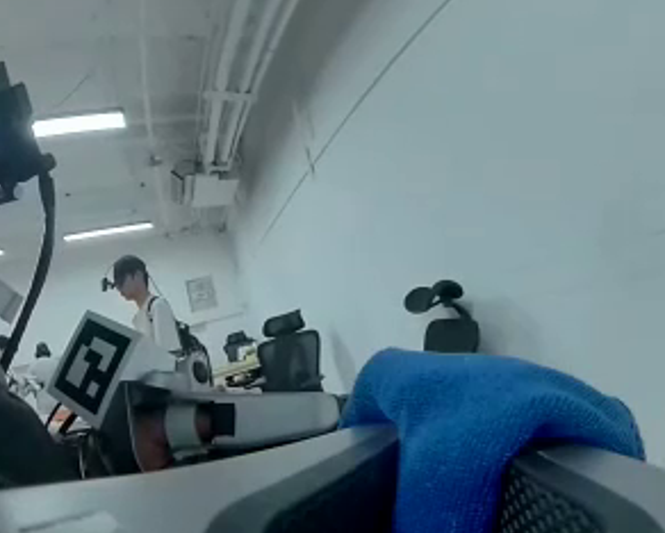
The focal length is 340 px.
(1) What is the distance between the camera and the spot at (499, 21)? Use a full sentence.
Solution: The camera sees the spot at (499, 21) at a depth of 91.8 cm.
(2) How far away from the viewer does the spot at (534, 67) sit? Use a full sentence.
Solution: In camera coordinates, the spot at (534, 67) has a depth of 84.7 cm.
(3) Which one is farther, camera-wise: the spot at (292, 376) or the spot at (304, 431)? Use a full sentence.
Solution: Between the spot at (304, 431) and the spot at (292, 376), the one that lies farther from the camera is the spot at (292, 376).
